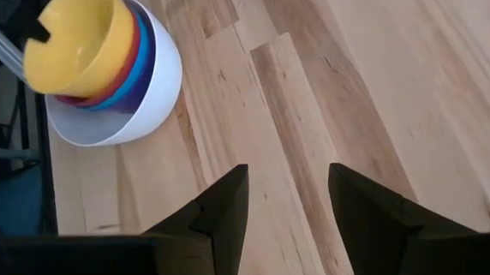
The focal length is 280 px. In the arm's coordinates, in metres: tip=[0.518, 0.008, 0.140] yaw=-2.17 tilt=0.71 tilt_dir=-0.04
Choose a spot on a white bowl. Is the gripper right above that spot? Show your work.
White bowl: pixel (86, 128)
Going straight down, the gripper lands at: (351, 183)
Gap right in the image ≈ -0.255 m
Gap up in the image ≈ 0.056 m
Image right, in the arm's axes = (cos(yaw), sin(yaw)) = (cos(-2.17), sin(-2.17)) = (-0.564, -0.826)
Image up, in the arm's axes = (-sin(yaw), cos(yaw)) = (0.826, -0.564)
Move = gap right × image right + gap up × image up = -0.255 × (-0.564, -0.826) + 0.056 × (0.826, -0.564) = (0.190, 0.179) m
Target = tip + move = (0.518, 0.008) + (0.190, 0.179) = (0.708, 0.187) m
Length of the move = √(0.190² + 0.179²) = 0.261 m
Lined up (within 0.02 m)? 0.261 ≥ 0.02, so no
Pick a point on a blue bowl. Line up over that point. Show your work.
Blue bowl: pixel (136, 71)
Going straight down, the gripper lands at: (351, 183)
Gap right in the image ≈ -0.170 m
Gap up in the image ≈ 0.098 m
Image right, in the arm's axes = (cos(yaw), sin(yaw)) = (cos(-2.17), sin(-2.17)) = (-0.564, -0.826)
Image up, in the arm's axes = (-sin(yaw), cos(yaw)) = (0.826, -0.564)
Move = gap right × image right + gap up × image up = -0.170 × (-0.564, -0.826) + 0.098 × (0.826, -0.564) = (0.177, 0.085) m
Target = tip + move = (0.518, 0.008) + (0.177, 0.085) = (0.695, 0.093) m
Length of the move = √(0.177² + 0.085²) = 0.196 m
Already lined up (within 0.02 m)? 0.196 ≥ 0.02, so no
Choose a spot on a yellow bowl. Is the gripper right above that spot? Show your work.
Yellow bowl: pixel (71, 64)
Going straight down, the gripper lands at: (351, 183)
Gap right in the image ≈ -0.260 m
Gap up in the image ≈ 0.119 m
Image right, in the arm's axes = (cos(yaw), sin(yaw)) = (cos(-2.17), sin(-2.17)) = (-0.564, -0.826)
Image up, in the arm's axes = (-sin(yaw), cos(yaw)) = (0.826, -0.564)
Move = gap right × image right + gap up × image up = -0.260 × (-0.564, -0.826) + 0.119 × (0.826, -0.564) = (0.245, 0.148) m
Target = tip + move = (0.518, 0.008) + (0.245, 0.148) = (0.763, 0.156) m
Length of the move = √(0.245² + 0.148²) = 0.286 m
Lined up (within 0.02 m)? 0.286 ≥ 0.02, so no
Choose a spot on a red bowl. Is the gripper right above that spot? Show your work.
Red bowl: pixel (77, 101)
Going straight down, the gripper lands at: (351, 183)
Gap right in the image ≈ -0.236 m
Gap up in the image ≈ 0.076 m
Image right, in the arm's axes = (cos(yaw), sin(yaw)) = (cos(-2.17), sin(-2.17)) = (-0.564, -0.826)
Image up, in the arm's axes = (-sin(yaw), cos(yaw)) = (0.826, -0.564)
Move = gap right × image right + gap up × image up = -0.236 × (-0.564, -0.826) + 0.076 × (0.826, -0.564) = (0.196, 0.152) m
Target = tip + move = (0.518, 0.008) + (0.196, 0.152) = (0.714, 0.160) m
Length of the move = √(0.196² + 0.152²) = 0.248 m
Lined up (within 0.02 m)? 0.248 ≥ 0.02, so no
